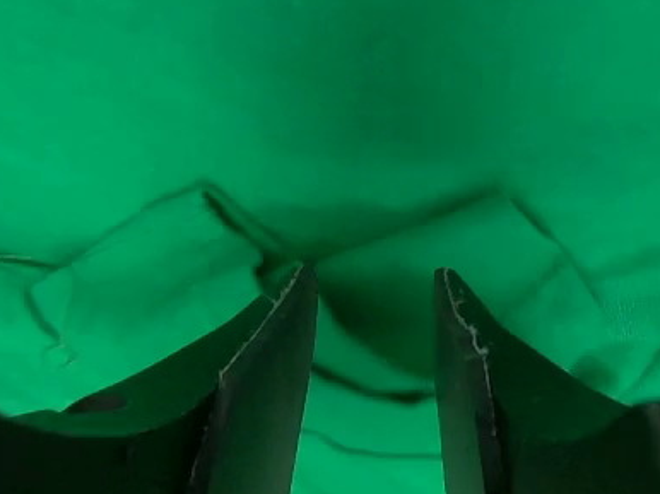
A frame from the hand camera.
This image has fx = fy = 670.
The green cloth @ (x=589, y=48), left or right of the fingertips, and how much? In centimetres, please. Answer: Best guess: 5.0 centimeters right.
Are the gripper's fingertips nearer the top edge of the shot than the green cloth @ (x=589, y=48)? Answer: No.
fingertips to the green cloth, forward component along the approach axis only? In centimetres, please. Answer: 4.6 centimeters ahead.
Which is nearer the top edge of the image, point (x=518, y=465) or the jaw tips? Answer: The jaw tips are closer to the top edge than point (x=518, y=465).
